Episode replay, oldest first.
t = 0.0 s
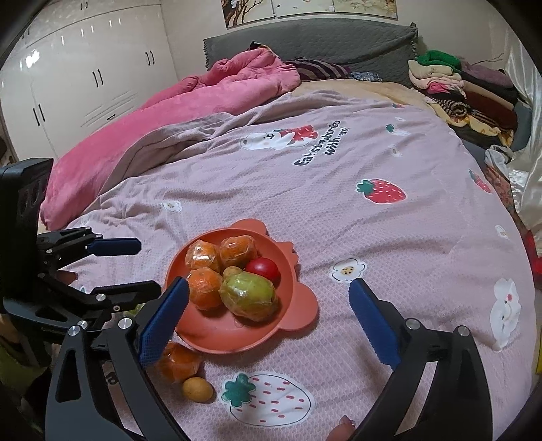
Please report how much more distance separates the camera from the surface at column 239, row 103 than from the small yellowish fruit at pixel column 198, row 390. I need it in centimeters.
About 48.7 cm.
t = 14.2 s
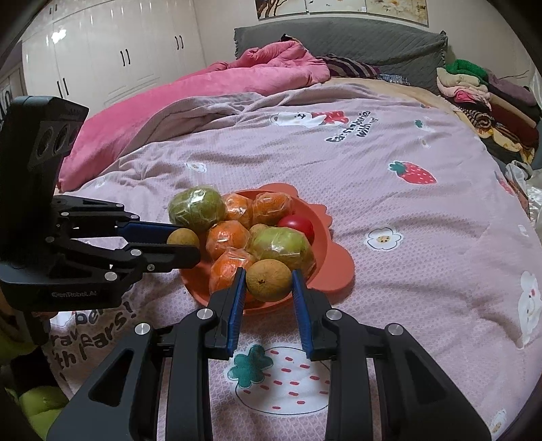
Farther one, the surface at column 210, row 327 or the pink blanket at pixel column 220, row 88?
The pink blanket at pixel column 220, row 88 is further.
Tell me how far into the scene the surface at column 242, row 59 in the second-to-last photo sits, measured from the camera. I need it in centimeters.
I'd say 112.6 cm.
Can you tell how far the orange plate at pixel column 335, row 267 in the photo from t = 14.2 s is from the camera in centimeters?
About 14.3 cm.
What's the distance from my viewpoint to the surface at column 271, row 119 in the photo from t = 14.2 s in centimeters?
41.8 cm.
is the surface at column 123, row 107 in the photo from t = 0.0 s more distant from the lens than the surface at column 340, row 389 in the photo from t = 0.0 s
yes
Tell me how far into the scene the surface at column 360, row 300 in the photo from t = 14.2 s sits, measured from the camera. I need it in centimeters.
Somewhere near 13.3 cm.
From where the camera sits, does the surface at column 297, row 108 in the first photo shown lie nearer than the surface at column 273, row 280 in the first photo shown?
no
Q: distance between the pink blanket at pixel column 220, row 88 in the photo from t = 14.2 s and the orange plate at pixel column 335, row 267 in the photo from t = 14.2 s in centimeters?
Best guess: 58.0 cm.
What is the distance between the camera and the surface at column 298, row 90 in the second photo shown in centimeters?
It's 49.1 cm away.
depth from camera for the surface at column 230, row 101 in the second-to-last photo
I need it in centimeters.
Around 59.0 cm.
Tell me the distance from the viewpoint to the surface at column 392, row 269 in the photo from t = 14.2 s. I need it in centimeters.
Maybe 14.3 cm.
